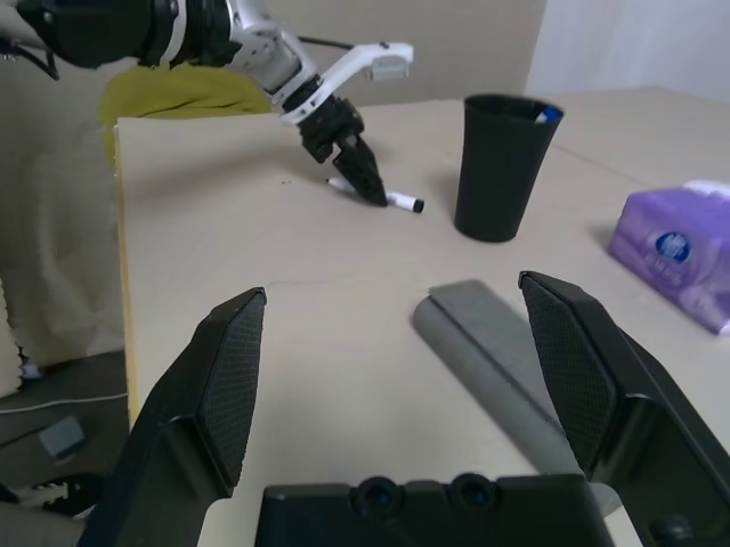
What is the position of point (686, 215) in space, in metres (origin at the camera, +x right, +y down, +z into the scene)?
(0.252, -0.043, 0.341)

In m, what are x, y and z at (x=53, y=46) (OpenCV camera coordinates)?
(-0.194, -0.143, 0.280)

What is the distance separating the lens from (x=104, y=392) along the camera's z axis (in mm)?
1090

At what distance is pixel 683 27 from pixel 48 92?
4.679ft

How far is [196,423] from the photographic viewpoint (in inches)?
3.14

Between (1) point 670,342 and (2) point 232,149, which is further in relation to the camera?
(2) point 232,149

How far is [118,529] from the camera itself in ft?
0.204

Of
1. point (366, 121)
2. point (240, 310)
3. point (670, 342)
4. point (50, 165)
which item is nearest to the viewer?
point (240, 310)

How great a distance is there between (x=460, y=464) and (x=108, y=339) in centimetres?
117.4

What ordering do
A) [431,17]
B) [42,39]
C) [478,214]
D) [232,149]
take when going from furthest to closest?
[431,17] > [232,149] > [478,214] > [42,39]

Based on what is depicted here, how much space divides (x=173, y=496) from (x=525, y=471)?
20.6cm

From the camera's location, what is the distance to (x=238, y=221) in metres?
0.432

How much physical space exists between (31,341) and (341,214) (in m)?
1.012

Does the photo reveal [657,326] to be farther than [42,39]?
Yes

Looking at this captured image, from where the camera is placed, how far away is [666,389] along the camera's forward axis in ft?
0.255

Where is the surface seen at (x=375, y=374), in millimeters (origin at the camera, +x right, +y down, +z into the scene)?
(11, 65, 284)

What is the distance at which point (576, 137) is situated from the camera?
0.704 m

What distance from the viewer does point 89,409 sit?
1048 millimetres

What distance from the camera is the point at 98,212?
1.007m

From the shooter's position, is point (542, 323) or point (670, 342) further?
point (670, 342)

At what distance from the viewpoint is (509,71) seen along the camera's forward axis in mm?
1359

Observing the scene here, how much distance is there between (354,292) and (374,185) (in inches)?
5.91

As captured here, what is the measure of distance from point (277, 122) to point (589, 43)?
106.9 centimetres
